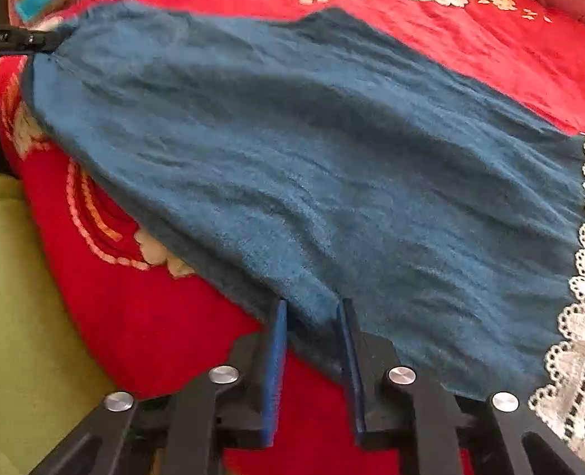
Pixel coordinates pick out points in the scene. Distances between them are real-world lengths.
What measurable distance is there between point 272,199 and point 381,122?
2.71 inches

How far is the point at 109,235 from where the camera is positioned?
16.5cm

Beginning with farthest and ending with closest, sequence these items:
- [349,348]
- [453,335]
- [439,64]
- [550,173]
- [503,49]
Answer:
[503,49]
[439,64]
[550,173]
[453,335]
[349,348]

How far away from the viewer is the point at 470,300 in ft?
0.392

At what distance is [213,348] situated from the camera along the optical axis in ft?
0.432

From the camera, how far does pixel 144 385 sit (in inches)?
5.39

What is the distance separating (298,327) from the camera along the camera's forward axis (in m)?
0.124

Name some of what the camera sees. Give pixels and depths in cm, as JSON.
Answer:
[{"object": "red floral blanket", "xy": [480, 25], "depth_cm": 30.4}]

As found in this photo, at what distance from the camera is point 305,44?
9.15 inches

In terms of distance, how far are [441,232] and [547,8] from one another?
560mm

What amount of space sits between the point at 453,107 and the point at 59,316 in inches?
11.11

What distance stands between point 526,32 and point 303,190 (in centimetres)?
40.9

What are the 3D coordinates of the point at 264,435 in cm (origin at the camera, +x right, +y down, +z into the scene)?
(-0.7, 4.3, 6.5)

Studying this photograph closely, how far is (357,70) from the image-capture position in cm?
21.4

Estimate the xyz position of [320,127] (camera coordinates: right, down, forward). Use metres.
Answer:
(0.014, -0.056, 0.169)

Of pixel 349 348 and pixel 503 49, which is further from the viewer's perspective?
pixel 503 49

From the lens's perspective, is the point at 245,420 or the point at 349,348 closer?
the point at 245,420

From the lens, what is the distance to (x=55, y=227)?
178mm
